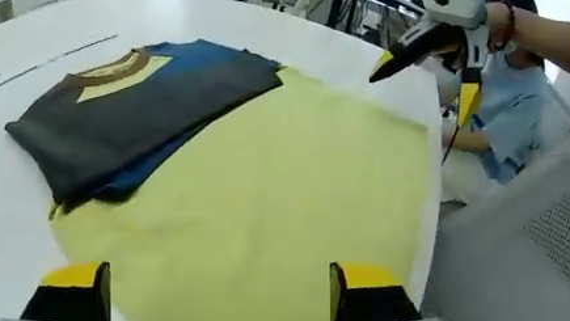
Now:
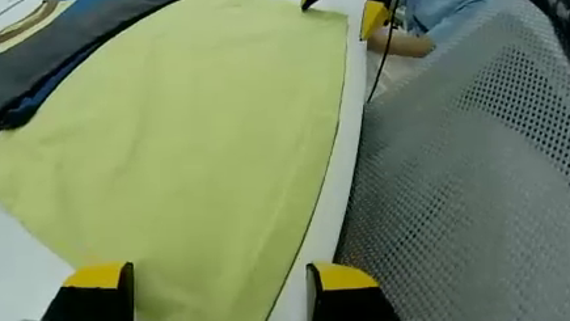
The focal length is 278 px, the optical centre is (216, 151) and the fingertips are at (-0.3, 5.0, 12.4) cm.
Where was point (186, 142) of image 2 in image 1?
[298, 258]
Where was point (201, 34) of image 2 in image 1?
[306, 136]
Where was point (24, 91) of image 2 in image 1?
[122, 163]
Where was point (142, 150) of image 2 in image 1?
[256, 261]
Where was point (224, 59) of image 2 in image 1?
[329, 170]
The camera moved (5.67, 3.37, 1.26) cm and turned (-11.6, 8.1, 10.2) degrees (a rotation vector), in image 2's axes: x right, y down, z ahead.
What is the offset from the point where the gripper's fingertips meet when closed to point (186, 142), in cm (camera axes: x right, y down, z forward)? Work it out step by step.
Same point in image 1: (298, 258)
Lens distortion: too large to triangulate
Depth by eye ~ 17.5 cm
Right of the camera = (x - centre x) * depth / focal length = (186 - 216) * 17.5 / 278 = -1.9 cm
Down from the camera = (y - centre y) * depth / focal length = (142 - 151) * 17.5 / 278 = -0.6 cm
From the fingertips = (right, down, depth) - fingertips = (-1.9, -0.6, 17.5) - (-0.3, 5.0, 12.4) = (-1.6, -5.6, 5.1) cm
If I closed now, would that point be between the fingertips? no
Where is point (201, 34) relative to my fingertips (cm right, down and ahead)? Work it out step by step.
Same point in image 1: (306, 136)
Lens distortion: too large to triangulate
Depth by eye ~ 25.7 cm
Right of the camera ~ -1.6 cm
Down from the camera ~ -11.5 cm
From the fingertips = (right, down, depth) - fingertips = (-1.6, -11.5, 25.7) - (-0.3, 5.0, 12.4) = (-1.3, -16.5, 13.3) cm
If I closed now, would that point be between the fingertips? no
